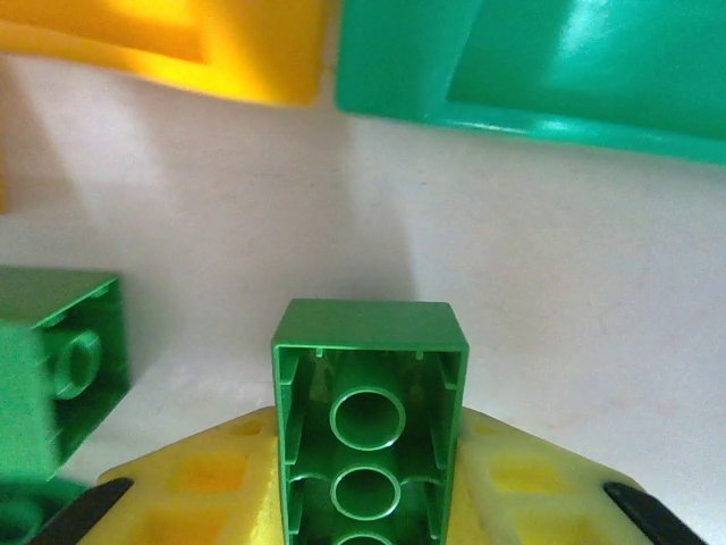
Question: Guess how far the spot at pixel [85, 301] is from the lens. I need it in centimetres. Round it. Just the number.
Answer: 10

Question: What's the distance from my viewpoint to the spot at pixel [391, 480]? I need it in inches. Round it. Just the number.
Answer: 3

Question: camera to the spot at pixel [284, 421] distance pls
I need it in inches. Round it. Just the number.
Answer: 3

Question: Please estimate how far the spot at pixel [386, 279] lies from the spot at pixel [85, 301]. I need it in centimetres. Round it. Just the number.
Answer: 7

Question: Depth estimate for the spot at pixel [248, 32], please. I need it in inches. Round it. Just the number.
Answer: 2

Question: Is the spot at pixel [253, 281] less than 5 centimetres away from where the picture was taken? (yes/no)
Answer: No.

